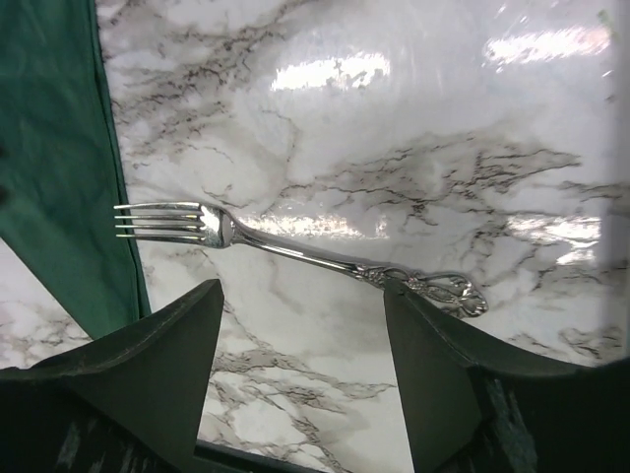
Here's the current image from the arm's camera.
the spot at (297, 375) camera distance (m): 0.245
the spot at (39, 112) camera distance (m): 0.247
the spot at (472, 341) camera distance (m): 0.085
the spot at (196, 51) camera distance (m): 0.198
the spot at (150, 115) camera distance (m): 0.221
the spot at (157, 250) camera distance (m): 0.253
